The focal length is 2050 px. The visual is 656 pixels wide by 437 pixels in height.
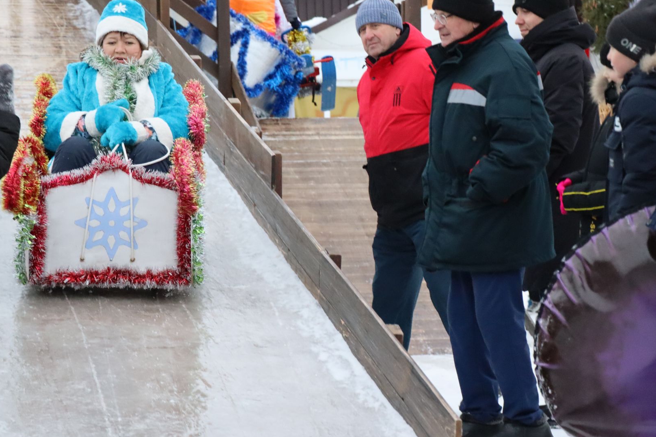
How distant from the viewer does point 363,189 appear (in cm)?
1317

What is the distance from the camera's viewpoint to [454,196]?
6605 mm

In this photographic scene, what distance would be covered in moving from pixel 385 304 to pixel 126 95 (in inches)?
59.1

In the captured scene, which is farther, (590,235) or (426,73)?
(426,73)

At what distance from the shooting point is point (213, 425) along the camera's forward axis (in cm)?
620

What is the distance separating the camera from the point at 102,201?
808cm

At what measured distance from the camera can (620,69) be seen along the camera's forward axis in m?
6.57

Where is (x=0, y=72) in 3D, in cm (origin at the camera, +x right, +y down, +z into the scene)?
(-109, -49, 682)

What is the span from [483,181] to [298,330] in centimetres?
166

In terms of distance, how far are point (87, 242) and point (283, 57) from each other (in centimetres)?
835

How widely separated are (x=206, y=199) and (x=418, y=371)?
14.8 ft

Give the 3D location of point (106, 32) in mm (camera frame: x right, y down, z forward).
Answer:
(-951, -799, 8808)

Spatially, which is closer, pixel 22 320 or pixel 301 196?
pixel 22 320

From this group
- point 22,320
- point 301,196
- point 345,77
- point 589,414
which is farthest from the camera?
point 345,77

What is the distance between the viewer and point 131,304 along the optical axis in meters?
8.04

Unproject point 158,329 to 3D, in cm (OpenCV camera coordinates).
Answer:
(-62, 41, 757)

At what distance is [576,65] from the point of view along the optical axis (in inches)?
319

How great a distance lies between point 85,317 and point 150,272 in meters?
0.53

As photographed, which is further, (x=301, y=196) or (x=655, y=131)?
(x=301, y=196)

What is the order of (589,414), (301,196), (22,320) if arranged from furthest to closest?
(301,196), (22,320), (589,414)

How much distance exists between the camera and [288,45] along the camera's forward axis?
17.2m

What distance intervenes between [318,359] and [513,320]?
1025 millimetres

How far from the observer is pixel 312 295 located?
8.32 m
